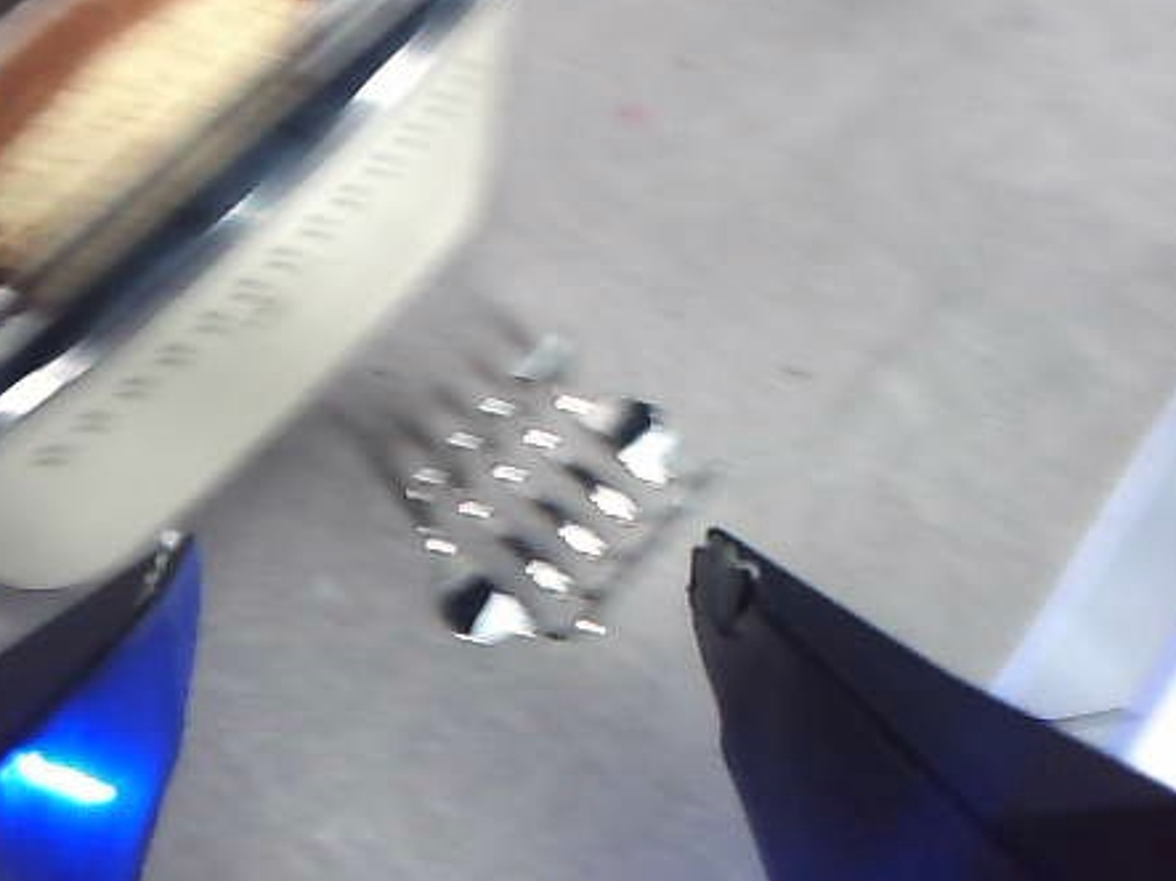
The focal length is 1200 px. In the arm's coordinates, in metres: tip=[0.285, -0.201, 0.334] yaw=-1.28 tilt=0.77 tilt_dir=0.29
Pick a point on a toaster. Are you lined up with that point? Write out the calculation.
Toaster: at (33, 409)
Where the gripper would land if it went straight down: (455, 773)
Error right in the picture ≈ -0.102 m
Error up in the picture ≈ 0.071 m
Picture right, in the arm's axes = (cos(yaw), sin(yaw)) = (cos(-1.28), sin(-1.28)) = (0.287, -0.958)
Picture up, in the arm's axes = (-sin(yaw), cos(yaw)) = (0.958, 0.287)
Move = error right × picture right + error up × picture up = -0.102 × (0.287, -0.958) + 0.071 × (0.958, 0.287) = (0.039, 0.118) m
Target = tip + move = (0.285, -0.201) + (0.039, 0.118) = (0.324, -0.083) m
Length of the move = √(0.039² + 0.118²) = 0.124 m
Lined up (within 0.02 m)? 0.124 ≥ 0.02, so no
